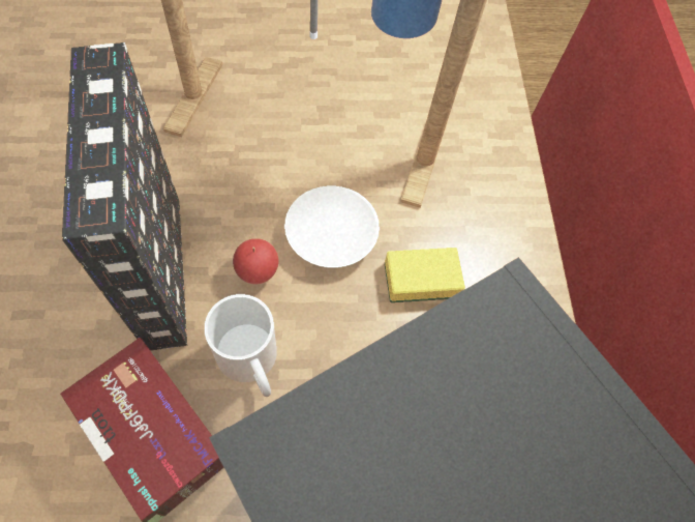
Question: Which is the closer of the two, the spot at pixel [316, 252] or the box at [144, 431]?
Answer: the box at [144, 431]

Question: Is it more than 20 inches from the camera to the sponge at [423, 274]? (Y/N)
Answer: Y

Question: Distance of the spot at pixel [385, 235] from camera < 14 inches? (Y/N)
Answer: N

Question: Which one is closer to the lens, the spot at pixel [112, 384] or the spot at pixel [271, 444], in this image?
Answer: the spot at pixel [271, 444]

Question: Which one is more distant from the lens: the spot at pixel [170, 476] or the mug at [242, 337]?
Answer: the mug at [242, 337]

Question: How far from the bowl at [331, 226] is the box at [144, 431]? Round it. Say it as you would aloud.
Answer: fifteen inches

Question: Between the spot at pixel [25, 323] and the spot at pixel [116, 161], which is nearer the lens?
Answer: the spot at pixel [116, 161]

